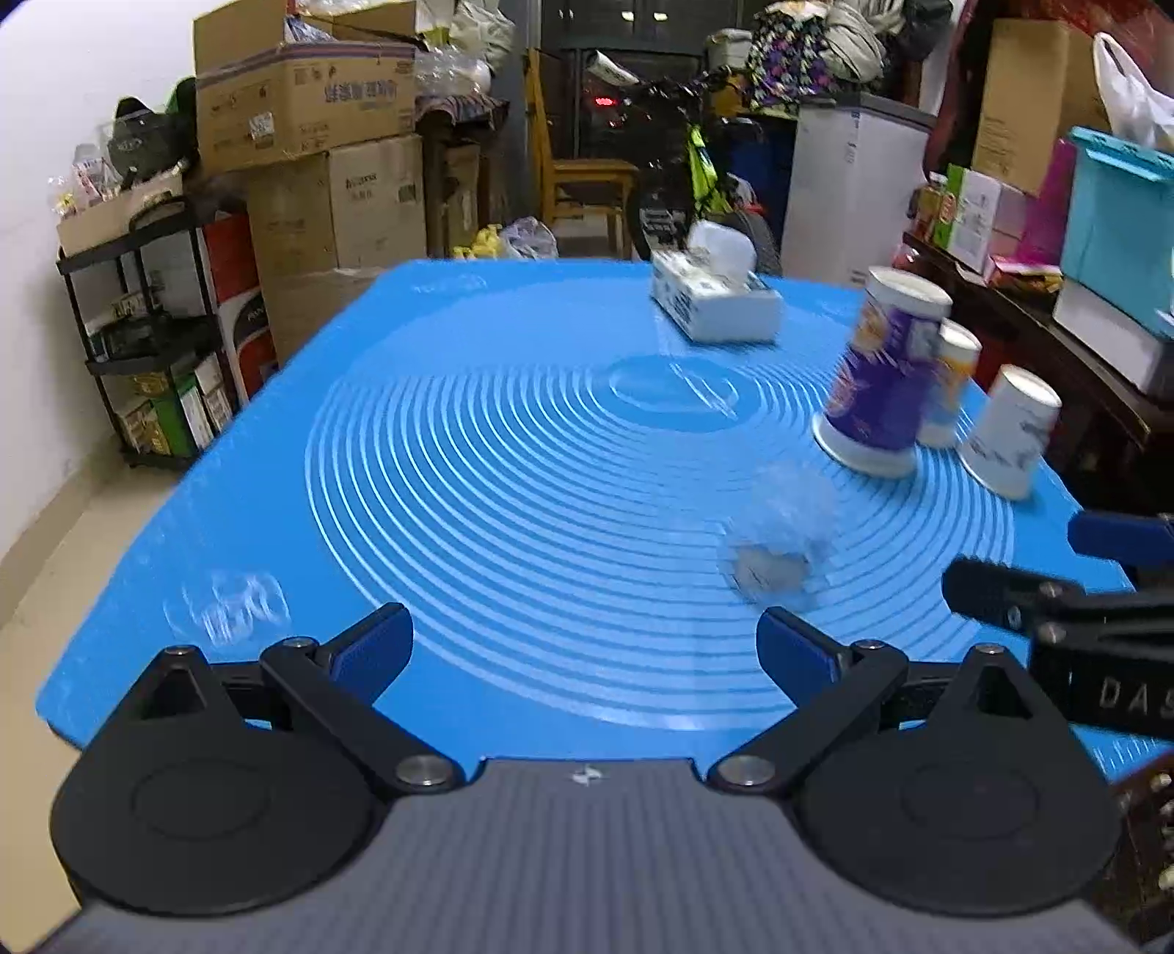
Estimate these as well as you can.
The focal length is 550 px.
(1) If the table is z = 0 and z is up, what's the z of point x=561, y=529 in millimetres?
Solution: about 0 millimetres
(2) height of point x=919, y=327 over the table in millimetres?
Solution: about 103 millimetres
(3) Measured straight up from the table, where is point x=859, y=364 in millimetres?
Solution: about 66 millimetres
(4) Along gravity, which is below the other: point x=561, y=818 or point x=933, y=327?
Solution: point x=933, y=327
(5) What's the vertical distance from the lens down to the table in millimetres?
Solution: about 198 millimetres
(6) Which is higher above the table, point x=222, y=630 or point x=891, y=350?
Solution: point x=891, y=350
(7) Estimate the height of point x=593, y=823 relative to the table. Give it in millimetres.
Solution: about 137 millimetres
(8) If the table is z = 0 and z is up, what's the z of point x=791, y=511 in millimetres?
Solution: about 41 millimetres
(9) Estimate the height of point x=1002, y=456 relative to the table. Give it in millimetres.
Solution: about 28 millimetres
